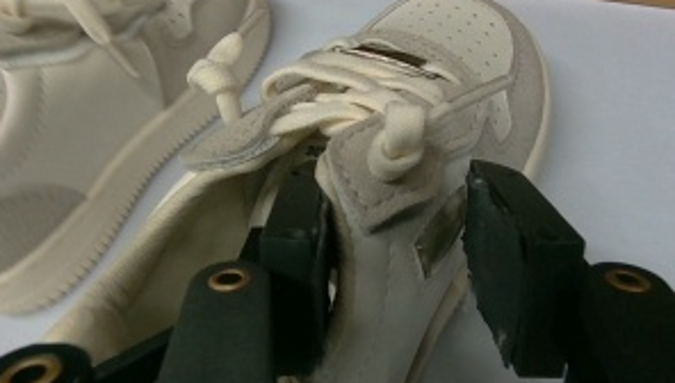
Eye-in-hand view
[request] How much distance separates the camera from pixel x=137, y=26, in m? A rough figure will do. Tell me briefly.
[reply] In this image, the depth of pixel x=137, y=26 is roughly 0.16 meters.
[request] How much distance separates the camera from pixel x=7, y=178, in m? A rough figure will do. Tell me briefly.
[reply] In this image, the depth of pixel x=7, y=178 is roughly 0.14 meters.
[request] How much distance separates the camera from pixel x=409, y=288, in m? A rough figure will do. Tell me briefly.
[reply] In this image, the depth of pixel x=409, y=288 is roughly 0.09 meters.
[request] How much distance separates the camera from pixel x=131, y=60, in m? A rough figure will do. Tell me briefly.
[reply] In this image, the depth of pixel x=131, y=60 is roughly 0.16 meters.
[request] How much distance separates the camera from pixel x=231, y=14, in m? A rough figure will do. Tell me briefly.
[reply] In this image, the depth of pixel x=231, y=14 is roughly 0.19 meters.
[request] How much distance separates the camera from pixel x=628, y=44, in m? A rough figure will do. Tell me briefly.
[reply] In this image, the depth of pixel x=628, y=44 is roughly 0.17 meters.
